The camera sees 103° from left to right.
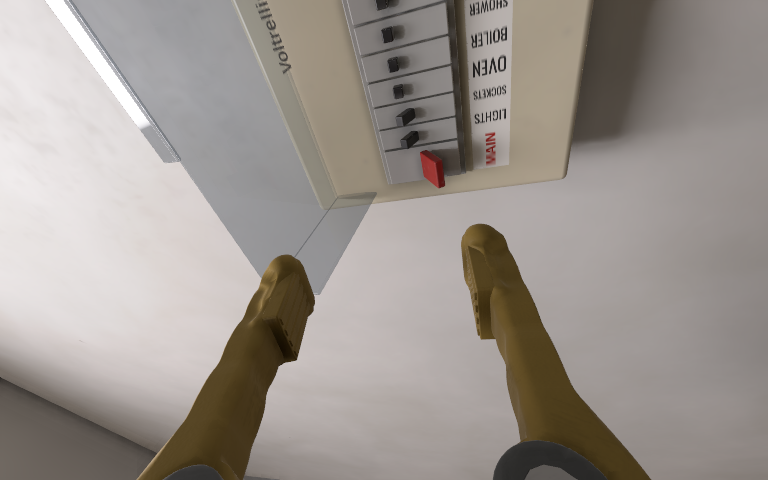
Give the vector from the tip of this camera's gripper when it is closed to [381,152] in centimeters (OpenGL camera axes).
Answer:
(-0.2, 9.0, -13.4)

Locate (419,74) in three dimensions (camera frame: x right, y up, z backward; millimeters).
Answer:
(26, 119, -220)

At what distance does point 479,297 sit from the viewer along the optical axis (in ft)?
0.311

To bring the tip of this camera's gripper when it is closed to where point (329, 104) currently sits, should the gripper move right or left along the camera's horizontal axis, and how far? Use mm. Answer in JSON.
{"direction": "left", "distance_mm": 45}

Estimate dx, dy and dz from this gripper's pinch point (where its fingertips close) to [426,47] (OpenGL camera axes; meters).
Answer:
(0.029, 0.145, -0.073)

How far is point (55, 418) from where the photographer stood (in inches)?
48.58

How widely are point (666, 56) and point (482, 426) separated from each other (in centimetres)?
87.6

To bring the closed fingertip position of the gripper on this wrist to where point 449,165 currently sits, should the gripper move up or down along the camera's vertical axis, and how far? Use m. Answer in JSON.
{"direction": "up", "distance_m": 0.077}

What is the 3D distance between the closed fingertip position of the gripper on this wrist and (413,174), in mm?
157

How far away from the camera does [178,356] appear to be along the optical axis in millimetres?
790

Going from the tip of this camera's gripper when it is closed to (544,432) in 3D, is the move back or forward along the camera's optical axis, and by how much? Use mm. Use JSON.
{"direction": "back", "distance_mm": 79}

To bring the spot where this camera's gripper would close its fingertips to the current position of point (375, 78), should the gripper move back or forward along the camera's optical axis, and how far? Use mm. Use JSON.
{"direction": "forward", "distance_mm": 90}

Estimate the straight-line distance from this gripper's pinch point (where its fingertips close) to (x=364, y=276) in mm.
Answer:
366

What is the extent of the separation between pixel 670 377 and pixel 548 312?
311 millimetres

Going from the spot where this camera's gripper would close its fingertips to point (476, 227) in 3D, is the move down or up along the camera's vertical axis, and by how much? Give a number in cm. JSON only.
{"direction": "up", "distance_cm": 1.8}

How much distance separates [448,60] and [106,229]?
0.592 meters

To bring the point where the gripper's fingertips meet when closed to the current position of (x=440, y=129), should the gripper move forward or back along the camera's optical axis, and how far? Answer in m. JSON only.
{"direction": "forward", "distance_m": 0.108}

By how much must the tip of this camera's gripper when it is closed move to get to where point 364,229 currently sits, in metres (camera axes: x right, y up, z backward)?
(-0.028, 0.028, -0.298)

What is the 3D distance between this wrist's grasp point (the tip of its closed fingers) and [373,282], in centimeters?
37.4

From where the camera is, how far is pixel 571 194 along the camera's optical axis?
0.358m
